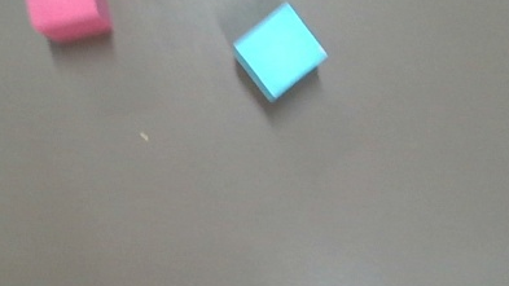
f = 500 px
<question>width check, the teal block vs 1 inch: is it wider</question>
<answer>yes</answer>
